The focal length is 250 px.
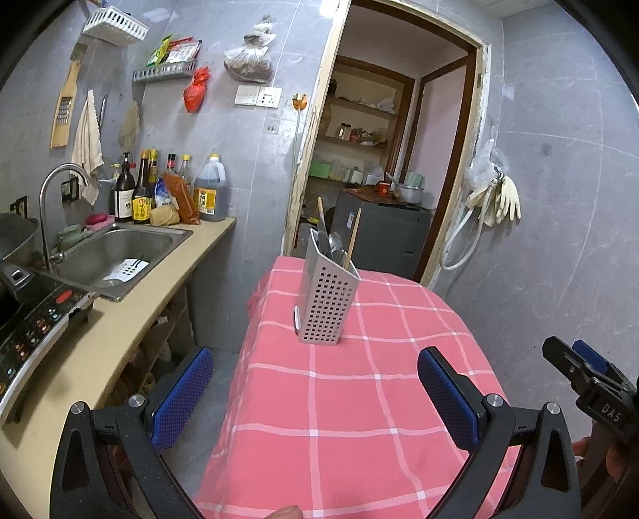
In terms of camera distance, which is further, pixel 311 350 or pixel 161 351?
pixel 161 351

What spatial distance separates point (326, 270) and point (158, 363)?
3.939ft

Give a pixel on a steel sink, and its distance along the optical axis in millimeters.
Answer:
[116,259], 640 millimeters

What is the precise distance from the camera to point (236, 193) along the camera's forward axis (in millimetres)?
889

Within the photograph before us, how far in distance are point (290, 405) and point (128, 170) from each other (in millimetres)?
912

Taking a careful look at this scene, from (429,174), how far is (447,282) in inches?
33.41

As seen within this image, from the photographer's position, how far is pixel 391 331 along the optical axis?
0.476m

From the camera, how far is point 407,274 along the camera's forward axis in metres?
1.547

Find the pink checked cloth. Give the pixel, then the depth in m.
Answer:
(359, 399), 0.306 m

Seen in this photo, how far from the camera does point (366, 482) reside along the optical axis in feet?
0.619

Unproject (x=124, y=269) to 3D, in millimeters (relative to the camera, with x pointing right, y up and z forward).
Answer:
(-596, 24, 597)

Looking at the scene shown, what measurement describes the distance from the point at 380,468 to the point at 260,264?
926mm

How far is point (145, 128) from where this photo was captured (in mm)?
705

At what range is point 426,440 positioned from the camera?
24.6 cm

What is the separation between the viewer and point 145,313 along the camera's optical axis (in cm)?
35.4

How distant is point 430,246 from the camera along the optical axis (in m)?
1.126

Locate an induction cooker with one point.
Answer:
(27, 335)

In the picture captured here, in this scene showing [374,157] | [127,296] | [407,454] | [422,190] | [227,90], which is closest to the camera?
[407,454]

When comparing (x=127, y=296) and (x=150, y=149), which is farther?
(x=150, y=149)

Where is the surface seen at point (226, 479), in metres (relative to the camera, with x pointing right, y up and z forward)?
(-0.089, -0.202, 0.171)

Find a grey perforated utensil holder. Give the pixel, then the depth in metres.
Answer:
(325, 301), 0.371 metres
